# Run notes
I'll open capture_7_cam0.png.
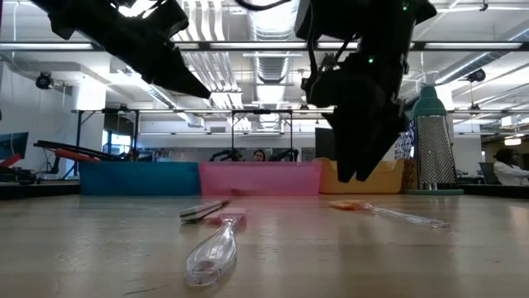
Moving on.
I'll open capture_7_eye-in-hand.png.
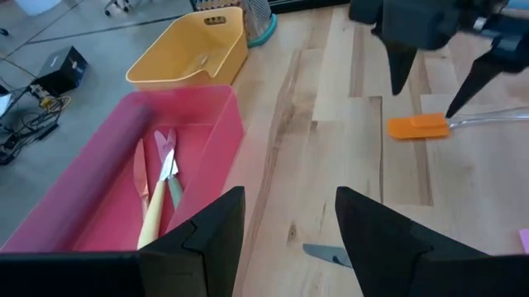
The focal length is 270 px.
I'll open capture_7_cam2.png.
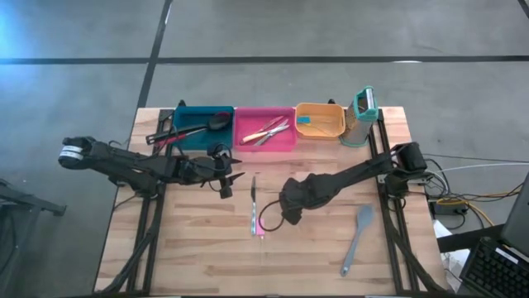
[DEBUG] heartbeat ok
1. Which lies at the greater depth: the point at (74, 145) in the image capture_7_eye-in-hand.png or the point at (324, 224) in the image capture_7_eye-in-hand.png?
point at (74, 145) in the image capture_7_eye-in-hand.png
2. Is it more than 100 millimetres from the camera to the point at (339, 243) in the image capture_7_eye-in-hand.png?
Yes.
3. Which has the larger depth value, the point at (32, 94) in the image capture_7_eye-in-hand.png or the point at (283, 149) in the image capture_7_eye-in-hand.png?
point at (32, 94) in the image capture_7_eye-in-hand.png
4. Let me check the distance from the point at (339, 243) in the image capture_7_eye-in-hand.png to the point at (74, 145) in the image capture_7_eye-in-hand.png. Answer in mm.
2415
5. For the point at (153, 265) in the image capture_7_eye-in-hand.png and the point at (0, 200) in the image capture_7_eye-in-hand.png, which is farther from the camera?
point at (0, 200) in the image capture_7_eye-in-hand.png
